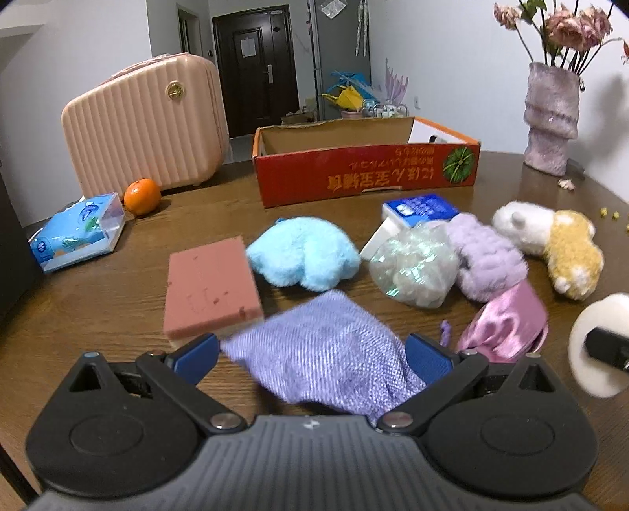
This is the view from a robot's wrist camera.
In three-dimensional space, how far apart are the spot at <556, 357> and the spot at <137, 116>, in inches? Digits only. 24
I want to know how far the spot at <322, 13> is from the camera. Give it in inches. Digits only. 81
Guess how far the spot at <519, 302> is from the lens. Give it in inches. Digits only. 5
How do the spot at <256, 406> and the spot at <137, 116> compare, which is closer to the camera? spot at <256, 406>
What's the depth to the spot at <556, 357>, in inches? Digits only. 6
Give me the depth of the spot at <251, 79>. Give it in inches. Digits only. 152
